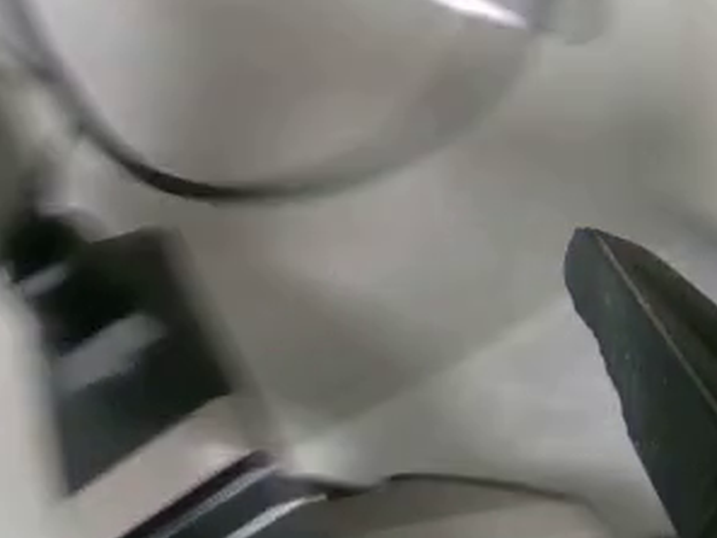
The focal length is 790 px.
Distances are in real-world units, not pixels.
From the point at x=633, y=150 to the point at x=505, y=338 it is 26.7 cm.
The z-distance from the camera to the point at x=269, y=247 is 87.6 cm.
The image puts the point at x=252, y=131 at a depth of 79.1 cm.
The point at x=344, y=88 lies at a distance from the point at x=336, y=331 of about 30.2 cm.
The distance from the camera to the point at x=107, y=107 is 71.1 cm.
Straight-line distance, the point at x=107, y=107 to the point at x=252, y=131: 14.9 cm.
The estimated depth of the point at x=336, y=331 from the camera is 96.6 cm.
